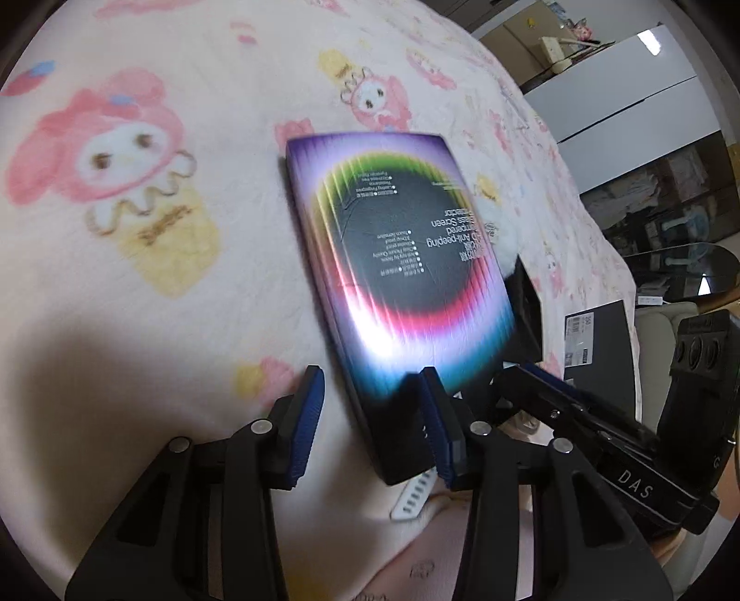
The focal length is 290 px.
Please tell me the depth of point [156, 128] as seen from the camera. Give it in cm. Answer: 7.1 centimetres
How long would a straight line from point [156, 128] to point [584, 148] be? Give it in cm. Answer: 200.3 centimetres
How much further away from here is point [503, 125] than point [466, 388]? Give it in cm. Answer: 20.7 centimetres
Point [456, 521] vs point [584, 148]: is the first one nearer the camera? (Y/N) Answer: Y
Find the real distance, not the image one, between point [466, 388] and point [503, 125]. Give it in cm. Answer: 40.4 centimetres
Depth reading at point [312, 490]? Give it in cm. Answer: 10.1 centimetres
